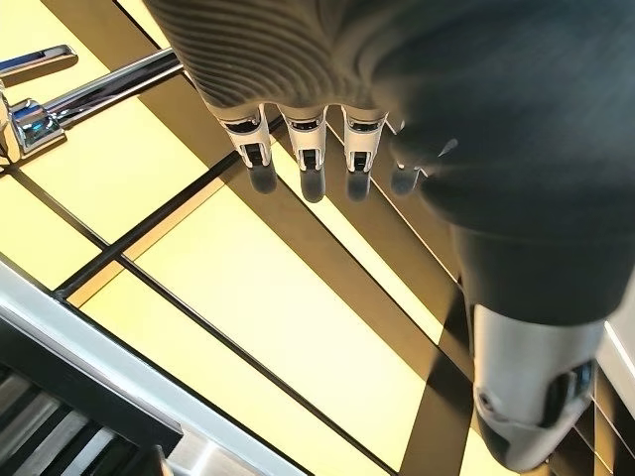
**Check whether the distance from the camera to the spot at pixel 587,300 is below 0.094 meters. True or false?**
true

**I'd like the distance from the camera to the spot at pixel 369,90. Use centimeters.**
6.4 centimeters

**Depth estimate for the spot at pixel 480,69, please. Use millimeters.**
47 millimeters

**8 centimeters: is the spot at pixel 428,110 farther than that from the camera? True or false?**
false

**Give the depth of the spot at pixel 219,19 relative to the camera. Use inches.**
2.4 inches

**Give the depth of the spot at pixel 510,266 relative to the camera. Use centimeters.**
6.4 centimeters

